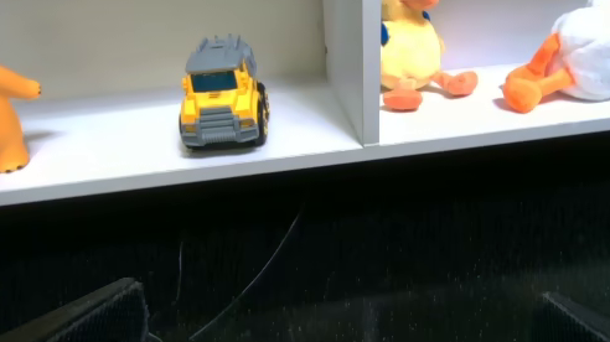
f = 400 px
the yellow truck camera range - 291 millimeters
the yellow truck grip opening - 65 millimeters
